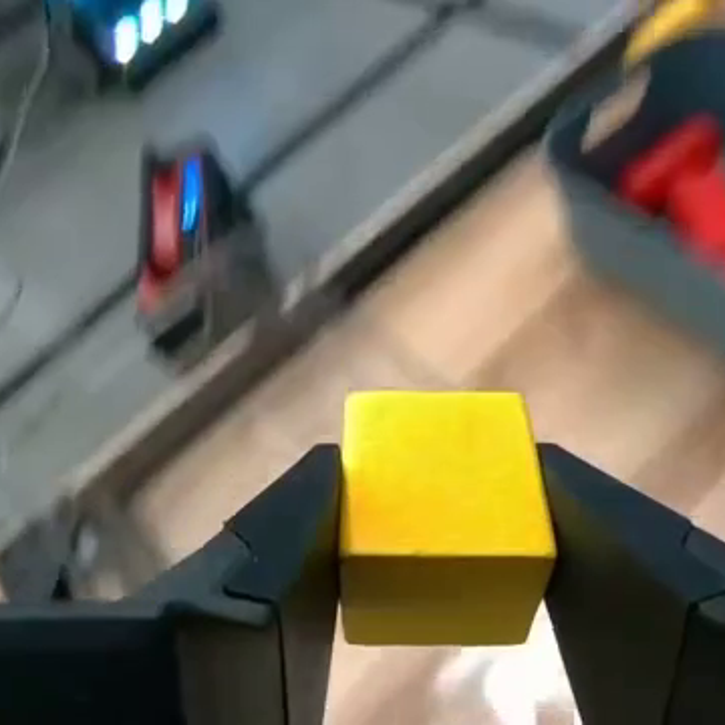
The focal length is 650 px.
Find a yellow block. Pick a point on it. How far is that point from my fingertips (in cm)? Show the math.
Where the fingertips would meet: at (430, 482), depth ≈ 11.0 cm
Yellow block: at (444, 504), depth ≈ 9.5 cm
Ahead = object depth - fingertip depth = 9.5 - 11.0 = -1.5 cm
Right of the fingertips ≈ 0.1 cm
Down from the fingertips ≈ 0.1 cm
Distance = √(ahead² + right² + down²) = √((-1.5)² + 0.1² + 0.1²) = 1.5 cm
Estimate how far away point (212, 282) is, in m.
1.178
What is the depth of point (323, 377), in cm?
39.6
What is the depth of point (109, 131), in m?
2.284
